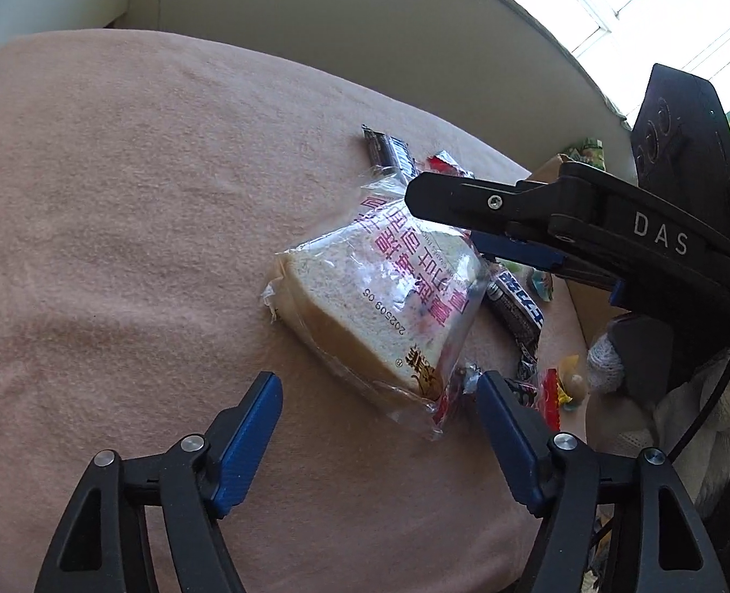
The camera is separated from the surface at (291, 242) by 16.9 cm.
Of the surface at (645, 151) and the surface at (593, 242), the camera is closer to the surface at (593, 242).
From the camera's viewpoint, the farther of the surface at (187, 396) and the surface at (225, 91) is the surface at (225, 91).
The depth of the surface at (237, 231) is 15.6 cm.
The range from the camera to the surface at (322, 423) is 13.6 cm.
